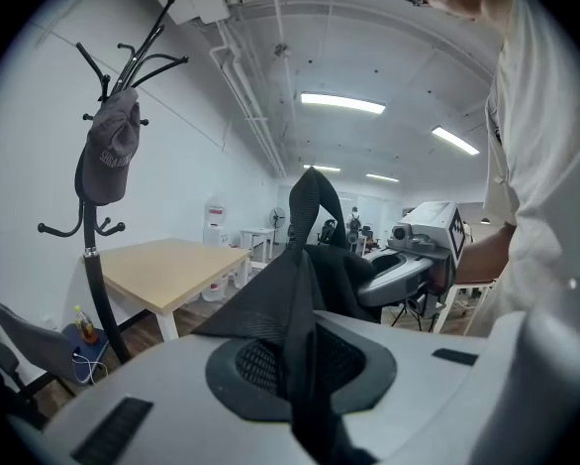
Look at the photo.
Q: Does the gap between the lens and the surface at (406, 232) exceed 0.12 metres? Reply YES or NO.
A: YES.
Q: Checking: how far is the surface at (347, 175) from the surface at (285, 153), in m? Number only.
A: 2.49
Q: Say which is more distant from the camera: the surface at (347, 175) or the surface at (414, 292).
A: surface at (347, 175)
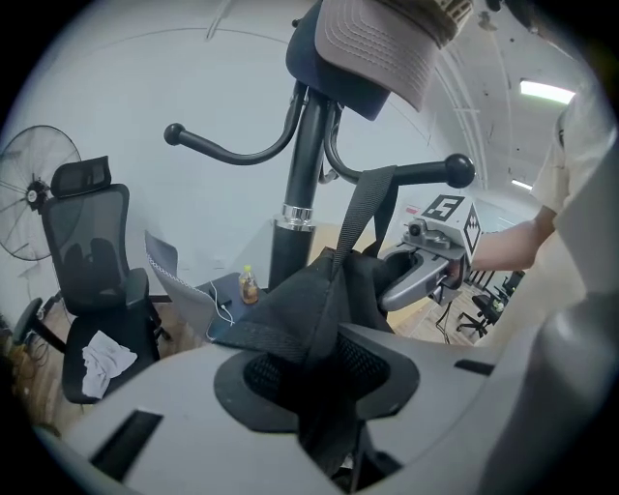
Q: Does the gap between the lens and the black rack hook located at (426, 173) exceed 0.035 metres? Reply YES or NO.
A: YES.
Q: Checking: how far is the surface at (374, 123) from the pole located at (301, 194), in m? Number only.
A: 1.62
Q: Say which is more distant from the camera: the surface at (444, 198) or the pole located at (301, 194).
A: surface at (444, 198)
